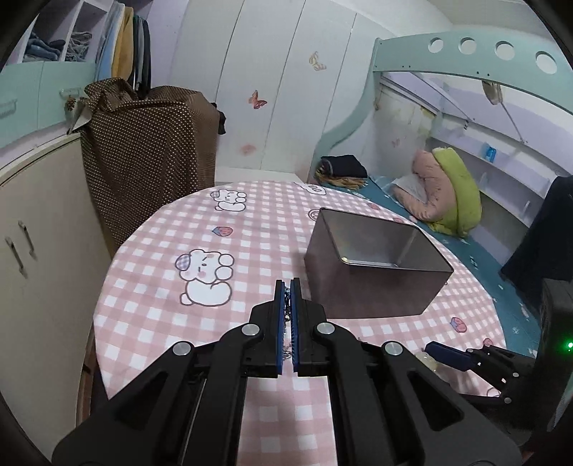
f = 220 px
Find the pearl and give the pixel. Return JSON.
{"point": null}
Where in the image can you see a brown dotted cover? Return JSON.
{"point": [143, 151]}
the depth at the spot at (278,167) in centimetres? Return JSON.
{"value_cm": 157.8}
